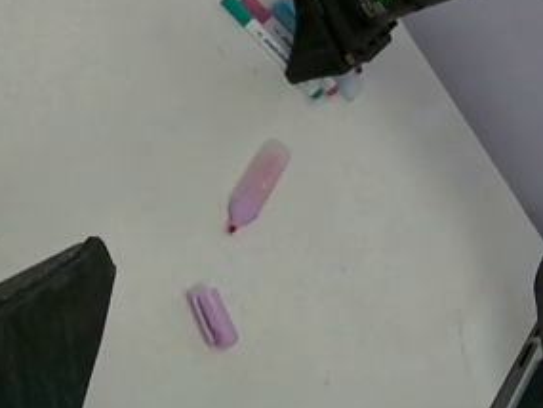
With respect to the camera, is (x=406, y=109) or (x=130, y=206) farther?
(x=406, y=109)

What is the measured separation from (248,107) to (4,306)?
526 mm

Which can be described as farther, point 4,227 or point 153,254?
point 153,254

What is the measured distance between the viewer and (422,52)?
0.846m

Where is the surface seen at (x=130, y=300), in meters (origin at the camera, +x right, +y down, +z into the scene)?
(-0.089, 0.061, 0.494)

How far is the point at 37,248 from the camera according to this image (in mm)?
470

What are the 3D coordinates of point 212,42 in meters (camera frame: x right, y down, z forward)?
(-0.049, -0.136, 0.634)

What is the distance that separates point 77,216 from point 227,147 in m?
0.147

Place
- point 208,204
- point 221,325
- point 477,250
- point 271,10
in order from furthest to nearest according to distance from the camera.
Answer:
point 477,250 → point 271,10 → point 208,204 → point 221,325

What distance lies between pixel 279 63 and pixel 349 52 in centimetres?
9.3

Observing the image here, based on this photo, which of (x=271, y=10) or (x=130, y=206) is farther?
(x=271, y=10)

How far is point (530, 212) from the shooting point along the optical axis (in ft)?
2.959

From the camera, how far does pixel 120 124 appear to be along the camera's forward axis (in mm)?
543

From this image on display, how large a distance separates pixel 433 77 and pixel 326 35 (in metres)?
0.273

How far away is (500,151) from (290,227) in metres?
0.395

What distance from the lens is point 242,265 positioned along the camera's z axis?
22.09 inches

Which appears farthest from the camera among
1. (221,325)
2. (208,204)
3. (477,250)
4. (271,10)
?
(477,250)

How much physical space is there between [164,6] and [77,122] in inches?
5.83

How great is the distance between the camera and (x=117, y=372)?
47.0cm

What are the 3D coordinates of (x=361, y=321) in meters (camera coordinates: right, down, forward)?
(0.075, 0.096, 0.617)

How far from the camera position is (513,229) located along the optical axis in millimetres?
825

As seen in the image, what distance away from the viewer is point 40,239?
18.63 inches

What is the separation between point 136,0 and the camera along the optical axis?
1.962ft
